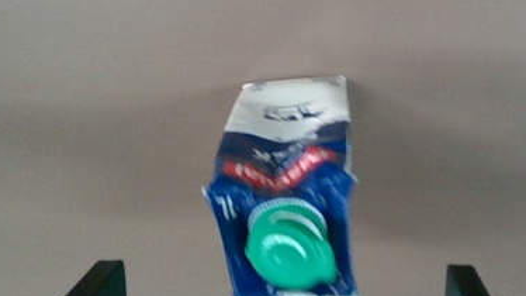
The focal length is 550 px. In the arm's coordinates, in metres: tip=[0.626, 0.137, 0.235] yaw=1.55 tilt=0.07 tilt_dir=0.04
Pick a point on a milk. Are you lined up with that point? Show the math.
Milk: pixel (289, 220)
Where the gripper would land: (298, 197)
Error right in the picture ~ -0.004 m
Error up in the picture ~ -0.006 m
Picture right, in the arm's axes = (cos(yaw), sin(yaw)) = (cos(1.55), sin(1.55)) = (0.021, 1.000)
Picture up, in the arm's axes = (-sin(yaw), cos(yaw)) = (-1.000, 0.021)
Move = error right * picture right + error up * picture up = -0.004 * (0.021, 1.000) + (-0.006) * (-1.000, 0.021) = (0.006, -0.004) m
Goal = tip + move = (0.626, 0.137) + (0.006, -0.004) = (0.632, 0.133) m
Distance to move = sqrt(0.006**2 + (-0.004)**2) = 0.007 m
Lined up (within 0.02 m)? 0.007 < 0.02, so yes
